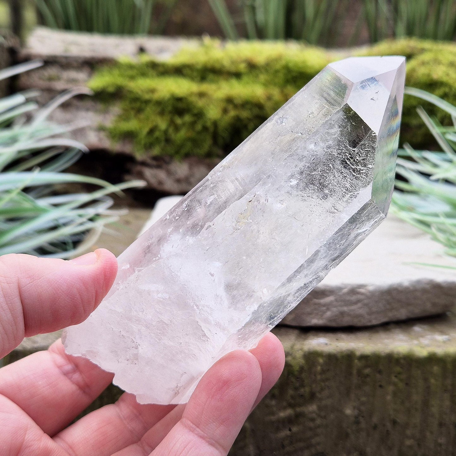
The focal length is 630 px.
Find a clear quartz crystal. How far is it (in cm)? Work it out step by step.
Position in the image: (252, 234)
Endpoints: (115, 382), (403, 59)
Apparent size = sqrt((403 - 115)^2 + (382 - 59)^2) = 433 px
True size ≈ 11.0 cm
Distance from the camera = focal length * true size / apparent size = 630 * 11.0 / 433 = 16.0 cm
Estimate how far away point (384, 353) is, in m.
0.199
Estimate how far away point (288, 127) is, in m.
0.161
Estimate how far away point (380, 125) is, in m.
0.154
